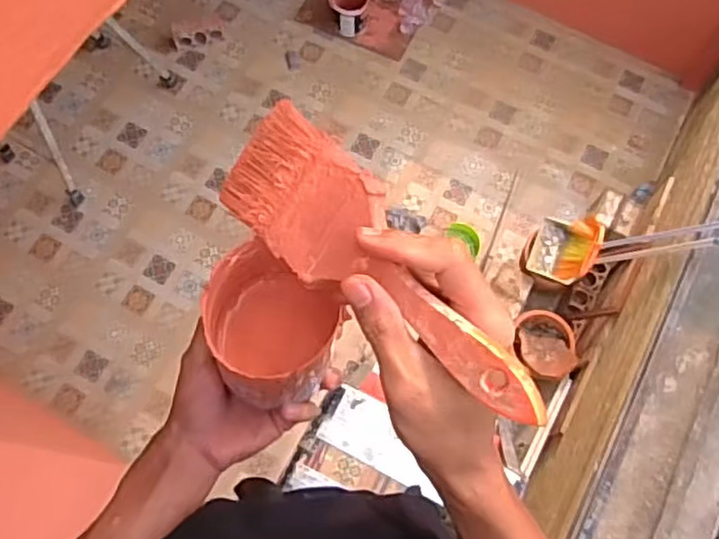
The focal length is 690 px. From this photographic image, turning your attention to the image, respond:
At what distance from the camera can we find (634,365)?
2.078 metres

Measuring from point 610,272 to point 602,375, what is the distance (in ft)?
2.072

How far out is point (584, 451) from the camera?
80.93 inches

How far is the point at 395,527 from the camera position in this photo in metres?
0.430

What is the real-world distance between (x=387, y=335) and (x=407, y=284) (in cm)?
2.6

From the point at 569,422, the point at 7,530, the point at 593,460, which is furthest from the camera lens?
the point at 569,422

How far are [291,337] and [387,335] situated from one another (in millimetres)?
197

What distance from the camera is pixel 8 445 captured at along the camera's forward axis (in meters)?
1.396

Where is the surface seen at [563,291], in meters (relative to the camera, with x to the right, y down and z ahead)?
(0.846, 0.089, 2.825)

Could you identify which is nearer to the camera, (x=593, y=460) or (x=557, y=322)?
(x=593, y=460)

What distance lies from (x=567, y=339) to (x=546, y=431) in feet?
1.268

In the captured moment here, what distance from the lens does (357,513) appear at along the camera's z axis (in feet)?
1.477

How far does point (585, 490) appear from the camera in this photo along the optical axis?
191.2 cm

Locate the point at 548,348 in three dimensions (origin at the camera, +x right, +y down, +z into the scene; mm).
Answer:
(743, 309, 2678)

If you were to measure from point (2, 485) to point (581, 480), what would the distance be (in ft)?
4.860

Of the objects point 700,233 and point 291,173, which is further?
point 700,233

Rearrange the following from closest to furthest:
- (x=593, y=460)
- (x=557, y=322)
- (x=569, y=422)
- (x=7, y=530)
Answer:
(x=7, y=530) < (x=593, y=460) < (x=569, y=422) < (x=557, y=322)

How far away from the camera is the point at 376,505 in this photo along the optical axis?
47.0 centimetres

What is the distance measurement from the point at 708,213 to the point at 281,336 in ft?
6.515

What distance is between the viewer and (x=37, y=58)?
26.1 centimetres

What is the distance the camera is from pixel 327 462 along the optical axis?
106.9cm

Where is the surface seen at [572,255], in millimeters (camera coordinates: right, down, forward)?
(851, -54, 2713)

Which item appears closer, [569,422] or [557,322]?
[569,422]
